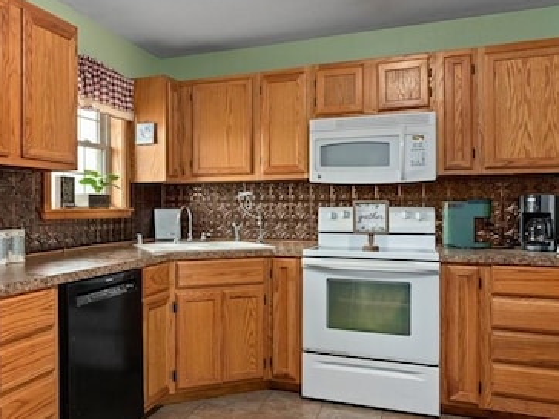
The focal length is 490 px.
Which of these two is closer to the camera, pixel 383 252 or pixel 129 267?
pixel 129 267

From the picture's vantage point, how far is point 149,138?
3.56 metres

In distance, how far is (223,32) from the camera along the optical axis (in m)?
3.59

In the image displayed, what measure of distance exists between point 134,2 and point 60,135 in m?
1.08

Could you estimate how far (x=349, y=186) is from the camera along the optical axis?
373 centimetres

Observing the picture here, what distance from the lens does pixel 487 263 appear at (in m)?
2.92

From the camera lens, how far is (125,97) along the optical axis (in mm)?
3444

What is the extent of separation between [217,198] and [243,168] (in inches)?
19.1

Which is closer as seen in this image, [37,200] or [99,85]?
[37,200]

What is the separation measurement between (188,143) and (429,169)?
66.6 inches

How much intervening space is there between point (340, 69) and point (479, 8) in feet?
3.06

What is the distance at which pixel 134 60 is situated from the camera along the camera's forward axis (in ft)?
12.1

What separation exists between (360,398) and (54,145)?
223 centimetres

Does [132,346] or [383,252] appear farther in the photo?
[383,252]

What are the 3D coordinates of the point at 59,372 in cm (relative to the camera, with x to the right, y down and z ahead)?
(-91, 67, 190)

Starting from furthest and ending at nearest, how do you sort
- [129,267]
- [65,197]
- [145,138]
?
[145,138]
[65,197]
[129,267]

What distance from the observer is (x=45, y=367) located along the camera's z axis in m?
1.81

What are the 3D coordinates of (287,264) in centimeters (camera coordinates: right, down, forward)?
(4, 35, 316)

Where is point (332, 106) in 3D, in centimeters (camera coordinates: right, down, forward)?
(34, -70, 347)

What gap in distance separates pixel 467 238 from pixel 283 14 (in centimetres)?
188

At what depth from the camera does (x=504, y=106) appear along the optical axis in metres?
3.22

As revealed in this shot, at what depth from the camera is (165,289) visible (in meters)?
2.79

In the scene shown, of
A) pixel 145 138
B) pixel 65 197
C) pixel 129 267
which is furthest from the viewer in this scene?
pixel 145 138
